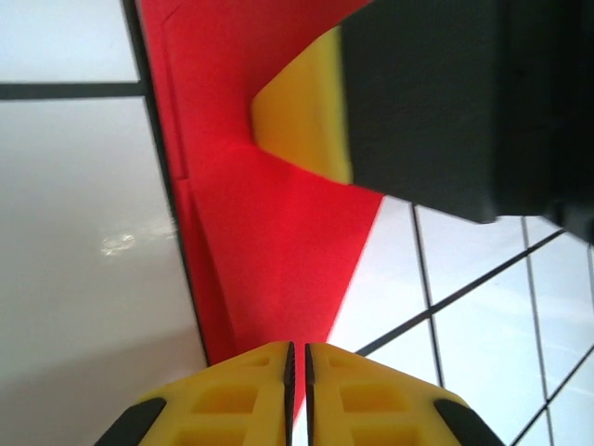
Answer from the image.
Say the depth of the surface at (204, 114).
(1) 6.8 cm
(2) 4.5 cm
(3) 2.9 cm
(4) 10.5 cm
4
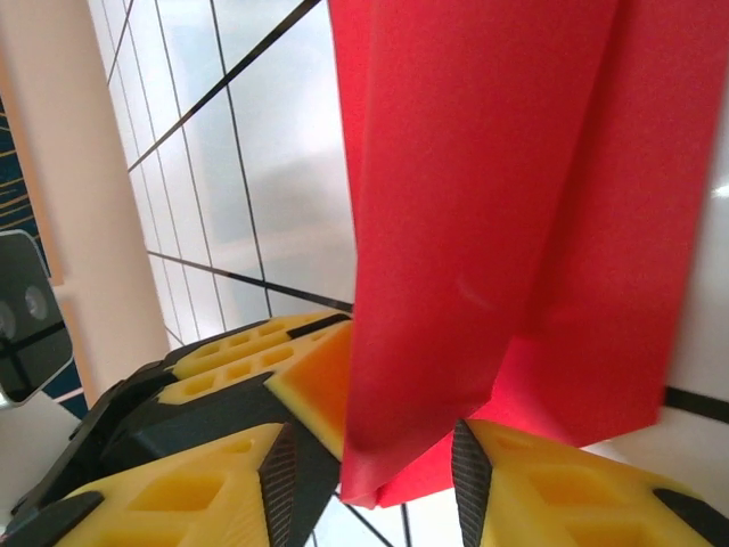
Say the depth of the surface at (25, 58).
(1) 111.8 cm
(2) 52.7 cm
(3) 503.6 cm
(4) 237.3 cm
2
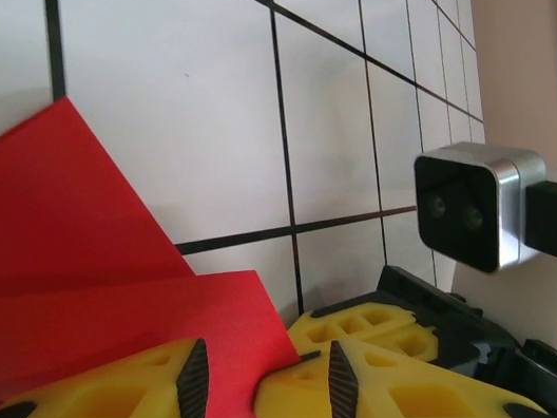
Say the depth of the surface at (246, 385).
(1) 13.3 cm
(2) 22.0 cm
1
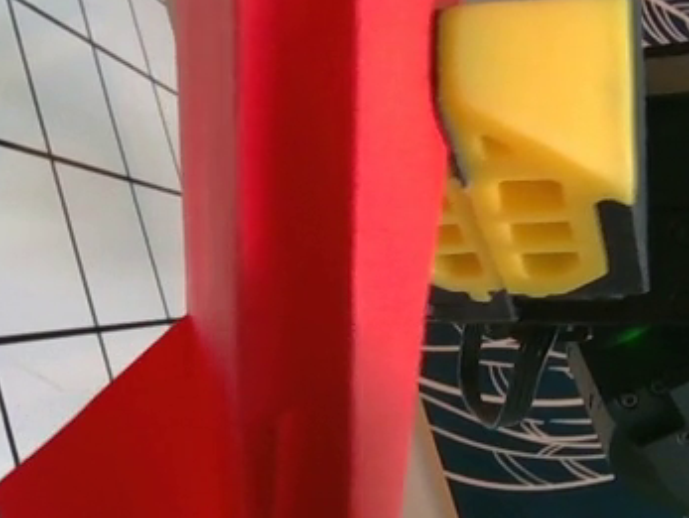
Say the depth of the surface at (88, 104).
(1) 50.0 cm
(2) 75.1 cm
1
